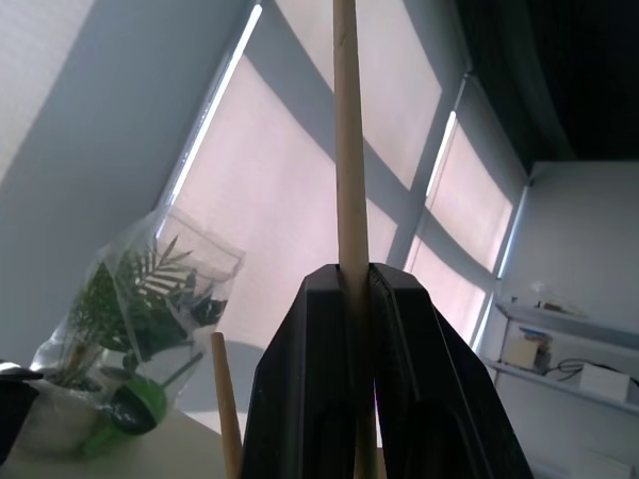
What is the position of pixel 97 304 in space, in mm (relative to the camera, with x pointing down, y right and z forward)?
(78, -264, 495)

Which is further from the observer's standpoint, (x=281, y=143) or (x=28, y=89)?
(x=281, y=143)

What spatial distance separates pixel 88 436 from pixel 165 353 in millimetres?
125

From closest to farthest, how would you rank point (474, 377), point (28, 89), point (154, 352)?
point (474, 377), point (154, 352), point (28, 89)

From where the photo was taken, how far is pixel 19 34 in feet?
2.289

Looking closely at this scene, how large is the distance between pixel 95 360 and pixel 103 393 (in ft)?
0.140

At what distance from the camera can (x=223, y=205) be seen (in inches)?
42.46

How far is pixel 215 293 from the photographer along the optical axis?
585 millimetres

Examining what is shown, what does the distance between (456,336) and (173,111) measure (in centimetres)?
96.7

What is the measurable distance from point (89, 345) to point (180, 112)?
59.0 centimetres

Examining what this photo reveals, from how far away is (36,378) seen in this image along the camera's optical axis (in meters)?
0.446

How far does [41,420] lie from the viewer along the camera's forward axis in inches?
18.32

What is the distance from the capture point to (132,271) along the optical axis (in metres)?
0.494

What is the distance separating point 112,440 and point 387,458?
548mm

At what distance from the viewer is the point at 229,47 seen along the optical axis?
1005 mm

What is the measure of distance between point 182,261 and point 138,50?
0.539 metres

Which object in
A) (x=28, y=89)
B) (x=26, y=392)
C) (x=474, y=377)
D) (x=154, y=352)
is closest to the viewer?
(x=474, y=377)

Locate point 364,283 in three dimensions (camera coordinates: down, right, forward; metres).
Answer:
(0.009, 0.009, 0.090)

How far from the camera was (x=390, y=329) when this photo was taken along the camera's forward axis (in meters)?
0.070

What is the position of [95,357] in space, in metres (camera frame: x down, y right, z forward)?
(0.147, -0.281, 0.520)

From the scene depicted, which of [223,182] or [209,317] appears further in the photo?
[223,182]

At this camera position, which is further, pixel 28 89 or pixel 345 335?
pixel 28 89

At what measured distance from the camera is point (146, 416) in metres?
0.510
